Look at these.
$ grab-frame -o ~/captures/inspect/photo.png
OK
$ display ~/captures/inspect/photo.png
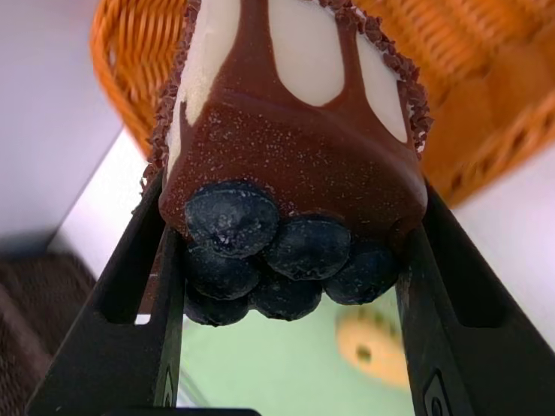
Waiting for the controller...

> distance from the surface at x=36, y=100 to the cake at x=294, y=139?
27.3 centimeters
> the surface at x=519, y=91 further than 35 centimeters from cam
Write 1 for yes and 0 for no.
0
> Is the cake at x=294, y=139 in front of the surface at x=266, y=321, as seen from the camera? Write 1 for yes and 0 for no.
1
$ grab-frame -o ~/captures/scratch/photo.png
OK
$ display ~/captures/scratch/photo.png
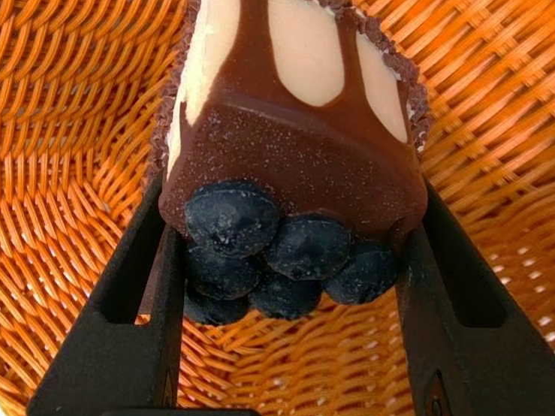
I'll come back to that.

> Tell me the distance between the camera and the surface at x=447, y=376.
8.4 centimeters
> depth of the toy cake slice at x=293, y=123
9.1 centimeters
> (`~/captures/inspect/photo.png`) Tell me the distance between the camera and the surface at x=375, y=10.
26.7 centimeters
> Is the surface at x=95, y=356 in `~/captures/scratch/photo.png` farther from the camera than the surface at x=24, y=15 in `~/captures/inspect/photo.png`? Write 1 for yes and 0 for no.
0
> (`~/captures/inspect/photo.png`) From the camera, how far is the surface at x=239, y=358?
39.6 centimeters
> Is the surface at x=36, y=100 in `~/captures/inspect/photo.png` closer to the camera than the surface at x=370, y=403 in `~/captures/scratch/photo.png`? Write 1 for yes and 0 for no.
0
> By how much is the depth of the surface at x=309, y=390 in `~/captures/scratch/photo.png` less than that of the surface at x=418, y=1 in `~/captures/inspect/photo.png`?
7.3 centimeters
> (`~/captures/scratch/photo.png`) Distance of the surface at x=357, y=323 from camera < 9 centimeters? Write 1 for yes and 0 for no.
0
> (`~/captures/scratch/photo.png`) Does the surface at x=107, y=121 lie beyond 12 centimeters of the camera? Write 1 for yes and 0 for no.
1
